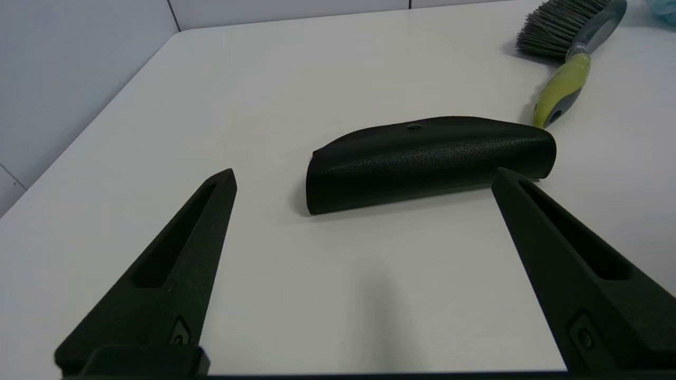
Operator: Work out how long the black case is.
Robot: 16.8 cm
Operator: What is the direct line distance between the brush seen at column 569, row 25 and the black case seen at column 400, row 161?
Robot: 30.1 cm
